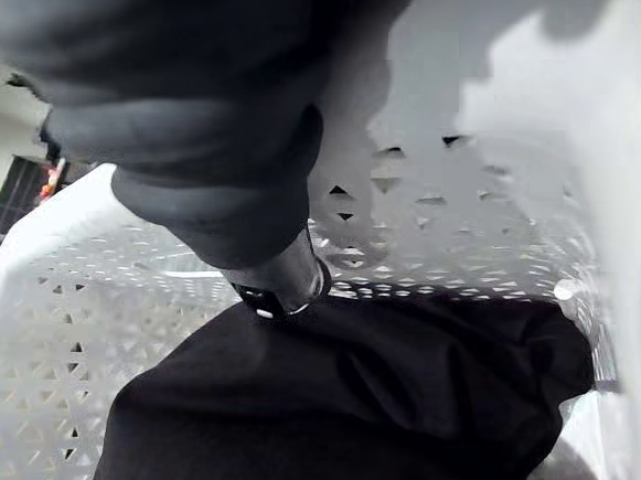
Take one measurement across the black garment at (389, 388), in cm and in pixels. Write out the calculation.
Real size ≈ 22.0 cm
Endpoints: (124, 388), (588, 388)
Apparent size = 588 - 124 = 464 px
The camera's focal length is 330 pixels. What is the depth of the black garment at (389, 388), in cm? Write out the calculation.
Distance from the camera = focal length * real size / apparent size = 330 * 22.0 / 464 = 15.6 cm
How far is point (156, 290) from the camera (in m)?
0.198
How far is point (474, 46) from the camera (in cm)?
5.4
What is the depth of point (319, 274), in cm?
10.8
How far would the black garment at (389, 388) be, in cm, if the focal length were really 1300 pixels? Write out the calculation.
Distance from the camera = focal length * real size / apparent size = 1300 * 22.0 / 464 = 61.6 cm
